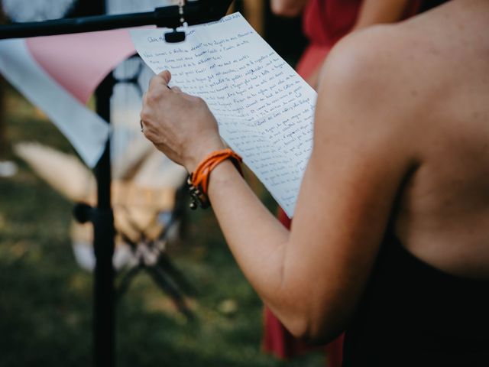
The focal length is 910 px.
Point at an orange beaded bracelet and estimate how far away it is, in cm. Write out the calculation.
Position in the image: (204, 174)
Edge pixels: (190, 208), (228, 148)
Size in pixels = √((228 − 190)² + (208 − 148)²) = 71 px
Actual size ≈ 8.1 cm
Distance from the camera = focal length × actual size / size in pixels = 910 × 8.1 / 71 = 103.8 cm
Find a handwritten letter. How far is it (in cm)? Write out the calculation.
Position in the image: (244, 97)
Edge pixels: (163, 30), (305, 167)
Size in pixels = √((305 − 163)² + (167 − 30)²) = 197 px
Actual size ≈ 23.9 cm
Distance from the camera = focal length × actual size / size in pixels = 910 × 23.9 / 197 = 110.4 cm
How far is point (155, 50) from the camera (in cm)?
109.7
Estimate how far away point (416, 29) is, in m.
0.911
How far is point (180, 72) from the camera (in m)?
1.100
